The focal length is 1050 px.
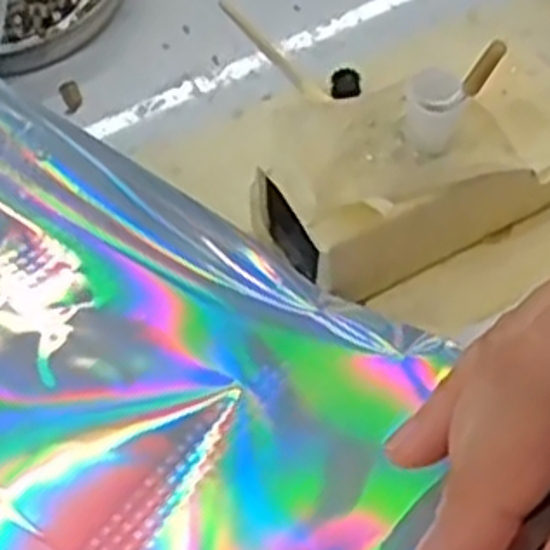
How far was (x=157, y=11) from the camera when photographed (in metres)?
0.32

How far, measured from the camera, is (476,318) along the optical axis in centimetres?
25.8

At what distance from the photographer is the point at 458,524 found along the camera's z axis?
171 millimetres

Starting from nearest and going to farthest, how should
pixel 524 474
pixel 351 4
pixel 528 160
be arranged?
pixel 524 474, pixel 528 160, pixel 351 4

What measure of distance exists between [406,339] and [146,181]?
0.253ft

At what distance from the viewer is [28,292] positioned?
254mm

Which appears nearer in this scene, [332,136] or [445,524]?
[445,524]

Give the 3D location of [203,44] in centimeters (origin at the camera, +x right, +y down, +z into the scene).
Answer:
(-2.1, -6.8, 31.4)

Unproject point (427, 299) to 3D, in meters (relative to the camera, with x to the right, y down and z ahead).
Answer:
(0.039, 0.006, 0.263)

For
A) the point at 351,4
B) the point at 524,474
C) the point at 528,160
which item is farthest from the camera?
the point at 351,4

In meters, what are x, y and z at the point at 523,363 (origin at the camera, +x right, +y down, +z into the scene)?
(0.040, 0.014, 0.166)

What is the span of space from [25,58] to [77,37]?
16 mm

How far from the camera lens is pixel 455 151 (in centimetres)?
24.8

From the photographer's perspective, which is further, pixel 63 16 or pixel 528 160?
pixel 63 16

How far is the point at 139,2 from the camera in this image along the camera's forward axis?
0.32m

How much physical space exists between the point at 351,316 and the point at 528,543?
0.08 m

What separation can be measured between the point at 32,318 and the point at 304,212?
0.229ft

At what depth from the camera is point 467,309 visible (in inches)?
10.21

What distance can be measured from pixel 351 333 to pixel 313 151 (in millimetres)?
44

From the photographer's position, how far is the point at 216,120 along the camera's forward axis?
0.30m

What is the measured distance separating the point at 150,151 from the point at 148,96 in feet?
0.07

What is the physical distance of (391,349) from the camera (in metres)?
0.25
